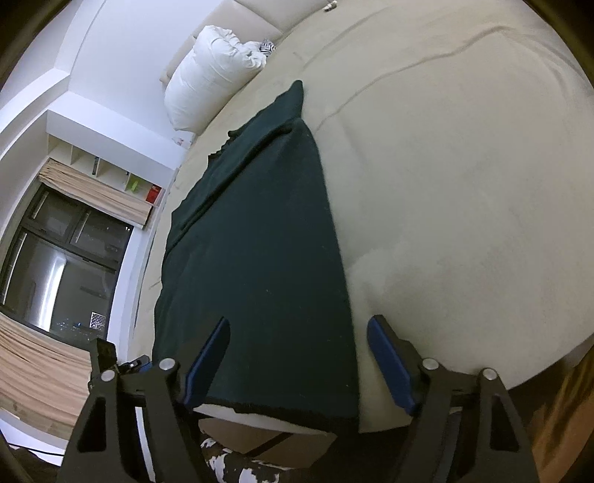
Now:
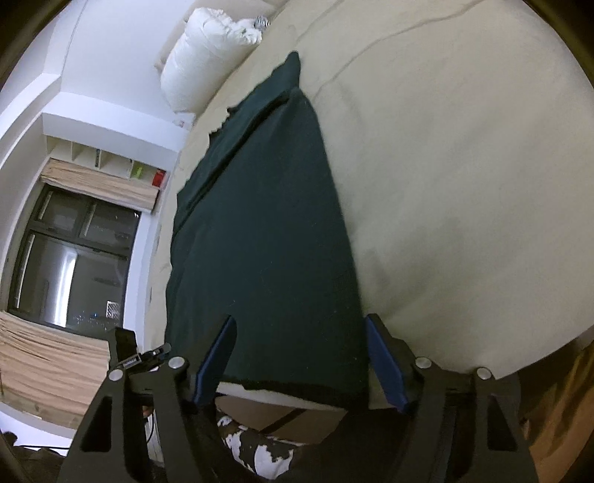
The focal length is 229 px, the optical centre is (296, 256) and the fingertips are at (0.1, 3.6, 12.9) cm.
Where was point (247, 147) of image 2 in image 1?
[247, 173]
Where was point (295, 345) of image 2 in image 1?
[288, 371]
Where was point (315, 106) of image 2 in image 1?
[316, 139]
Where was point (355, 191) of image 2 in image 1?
[353, 228]
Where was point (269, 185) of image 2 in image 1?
[268, 214]
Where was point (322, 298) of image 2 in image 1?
[317, 326]
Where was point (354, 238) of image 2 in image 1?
[350, 272]
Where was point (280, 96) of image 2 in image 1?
[282, 126]
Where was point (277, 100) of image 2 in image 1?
[279, 129]
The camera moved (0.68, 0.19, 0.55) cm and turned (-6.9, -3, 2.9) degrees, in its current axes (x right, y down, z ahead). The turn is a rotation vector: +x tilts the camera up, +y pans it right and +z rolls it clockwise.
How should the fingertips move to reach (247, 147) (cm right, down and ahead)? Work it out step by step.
Match in image 1: (247, 173)
Lens distortion: too large to triangulate
Depth by eye ≈ 27.2 cm
Right of the camera ≈ -6.5 cm
Down from the camera ≈ -14.4 cm
Offset = (right, down, depth) − fingertips = (-6.5, -14.4, 27.2) − (0.1, 3.6, 12.9) = (-6.6, -18.0, 14.3) cm
Would closing now pinch that exact spot? no
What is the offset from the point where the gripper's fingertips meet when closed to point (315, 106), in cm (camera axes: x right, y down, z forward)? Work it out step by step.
Match in image 1: (316, 139)
Lens distortion: too large to triangulate
Depth by eye ≈ 18.8 cm
Right of the camera ≈ 1.8 cm
Down from the camera ≈ -14.7 cm
Offset = (right, down, depth) − fingertips = (1.8, -14.7, 18.8) − (0.1, 3.6, 12.9) = (1.7, -18.3, 5.9) cm
Would closing now pinch that exact spot? no
